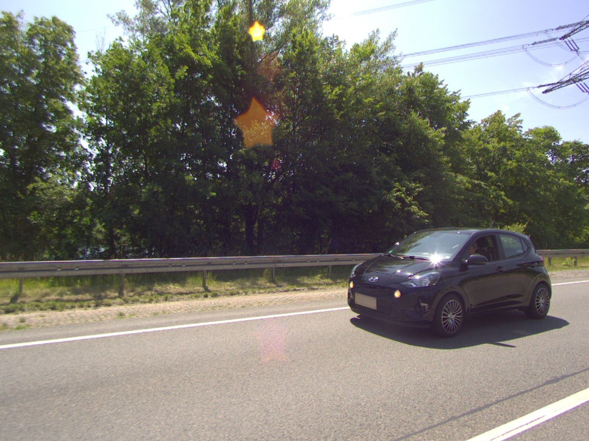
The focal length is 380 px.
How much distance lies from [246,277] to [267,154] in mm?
8861

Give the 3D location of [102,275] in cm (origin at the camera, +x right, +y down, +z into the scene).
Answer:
(-519, 145, 1011)

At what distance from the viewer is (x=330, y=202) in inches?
686

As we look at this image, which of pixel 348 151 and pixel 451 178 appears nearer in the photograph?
pixel 348 151

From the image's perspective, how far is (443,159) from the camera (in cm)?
2283

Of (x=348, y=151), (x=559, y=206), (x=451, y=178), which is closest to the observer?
(x=348, y=151)

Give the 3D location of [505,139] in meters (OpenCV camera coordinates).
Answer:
(14.44, -5.35, 26.95)

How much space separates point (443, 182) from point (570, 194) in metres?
13.3

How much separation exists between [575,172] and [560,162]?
47.0 inches

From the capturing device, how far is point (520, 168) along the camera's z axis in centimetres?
2587

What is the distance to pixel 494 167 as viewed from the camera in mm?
28674

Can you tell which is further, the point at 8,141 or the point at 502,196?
the point at 502,196

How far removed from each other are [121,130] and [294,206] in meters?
6.95

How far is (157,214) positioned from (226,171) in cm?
509

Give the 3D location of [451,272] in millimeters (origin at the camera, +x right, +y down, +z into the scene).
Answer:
(2358, 762, 5865)

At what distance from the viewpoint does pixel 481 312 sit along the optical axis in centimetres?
574

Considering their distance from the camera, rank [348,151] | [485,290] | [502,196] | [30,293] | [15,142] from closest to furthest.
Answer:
[485,290] → [30,293] → [15,142] → [348,151] → [502,196]

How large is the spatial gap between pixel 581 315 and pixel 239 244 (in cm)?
1198

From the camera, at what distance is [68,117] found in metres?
12.4

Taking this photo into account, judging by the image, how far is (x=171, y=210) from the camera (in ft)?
51.4

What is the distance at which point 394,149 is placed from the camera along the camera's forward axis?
20.0m

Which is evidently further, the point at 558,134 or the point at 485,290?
the point at 558,134

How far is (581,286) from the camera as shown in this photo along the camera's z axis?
10083mm
